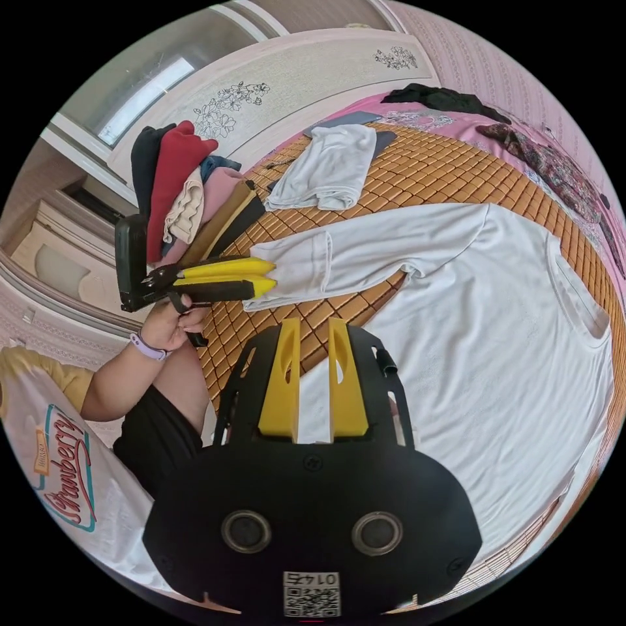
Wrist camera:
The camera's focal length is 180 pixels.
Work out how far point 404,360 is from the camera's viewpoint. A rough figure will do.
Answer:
7 inches
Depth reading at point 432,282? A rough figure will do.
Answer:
7 inches
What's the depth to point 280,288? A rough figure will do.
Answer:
10 inches
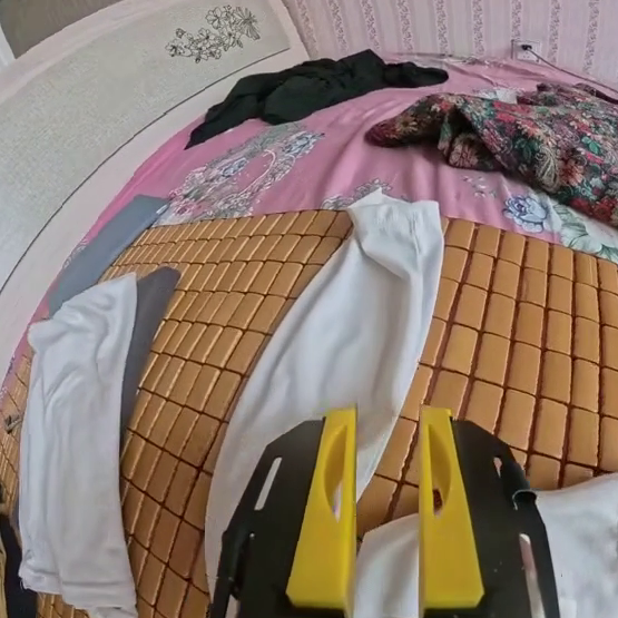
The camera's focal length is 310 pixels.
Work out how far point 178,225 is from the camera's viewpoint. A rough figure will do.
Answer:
18 inches
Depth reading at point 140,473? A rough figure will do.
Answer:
8 inches
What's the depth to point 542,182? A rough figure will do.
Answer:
10 inches
